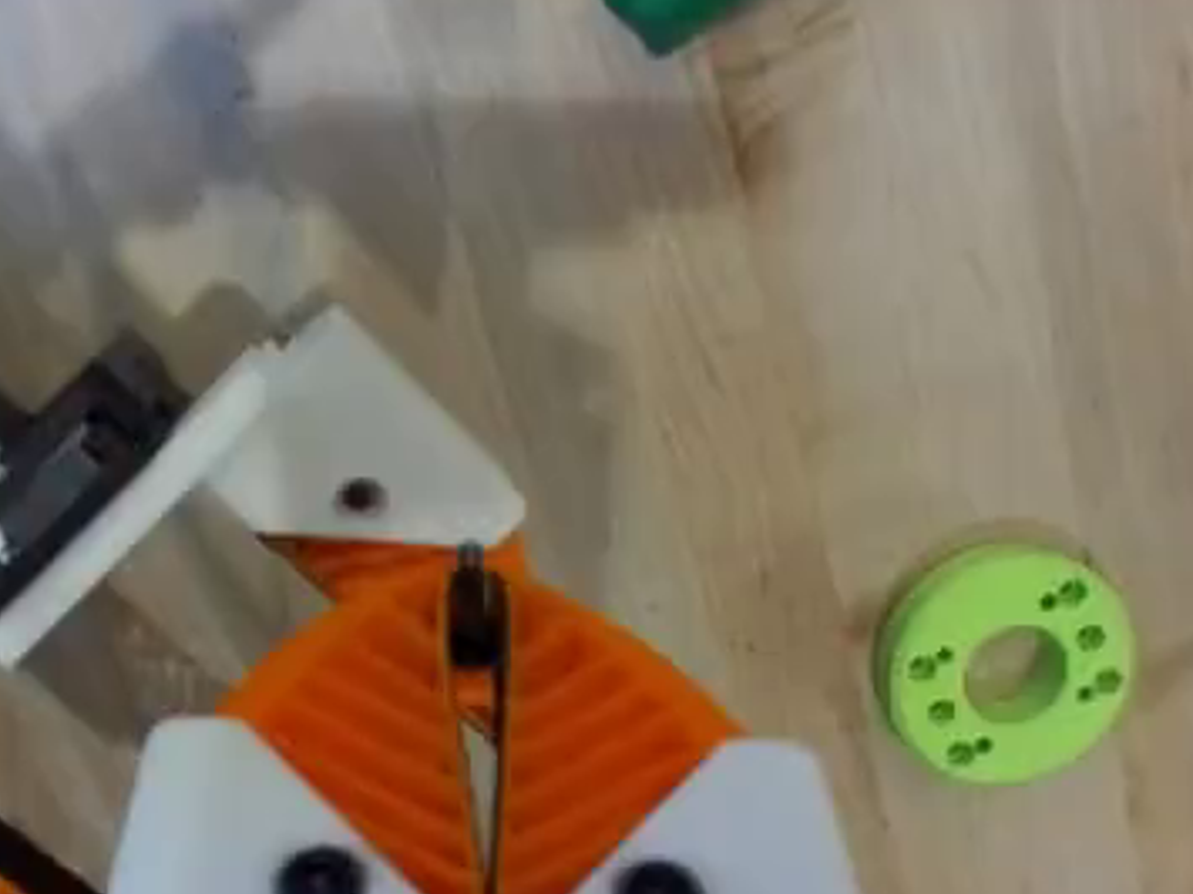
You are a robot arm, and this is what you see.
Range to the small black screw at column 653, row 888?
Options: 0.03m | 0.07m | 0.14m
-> 0.14m
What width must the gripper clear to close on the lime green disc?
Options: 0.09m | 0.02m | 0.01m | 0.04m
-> 0.09m
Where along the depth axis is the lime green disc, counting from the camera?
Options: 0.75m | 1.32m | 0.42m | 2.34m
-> 0.42m
